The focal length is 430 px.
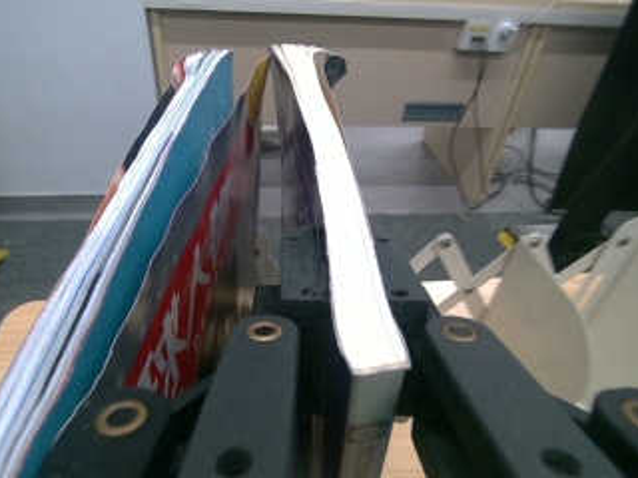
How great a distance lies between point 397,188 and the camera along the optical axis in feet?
6.090

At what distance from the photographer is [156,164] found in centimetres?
11.0

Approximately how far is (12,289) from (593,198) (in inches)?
71.04

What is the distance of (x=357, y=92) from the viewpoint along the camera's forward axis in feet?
4.725

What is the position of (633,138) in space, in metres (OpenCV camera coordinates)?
(0.892, -0.287, 1.286)

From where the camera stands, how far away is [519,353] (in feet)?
1.064

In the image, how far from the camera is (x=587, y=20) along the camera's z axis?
1392mm

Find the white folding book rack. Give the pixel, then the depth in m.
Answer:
(565, 299), 0.276 m

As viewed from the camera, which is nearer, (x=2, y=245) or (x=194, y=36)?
(x=194, y=36)

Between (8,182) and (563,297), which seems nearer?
(563,297)

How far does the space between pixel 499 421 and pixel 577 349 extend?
0.842ft

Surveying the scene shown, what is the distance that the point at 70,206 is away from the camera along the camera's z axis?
4.958 ft

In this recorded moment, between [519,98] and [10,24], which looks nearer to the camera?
[10,24]

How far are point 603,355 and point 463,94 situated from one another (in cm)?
130.3

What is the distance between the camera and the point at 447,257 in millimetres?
320

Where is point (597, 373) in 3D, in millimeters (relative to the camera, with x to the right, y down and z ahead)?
(230, 112, 372)

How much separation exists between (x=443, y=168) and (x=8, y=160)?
1727mm

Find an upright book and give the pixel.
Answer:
[343,289]

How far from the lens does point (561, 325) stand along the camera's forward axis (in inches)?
11.07
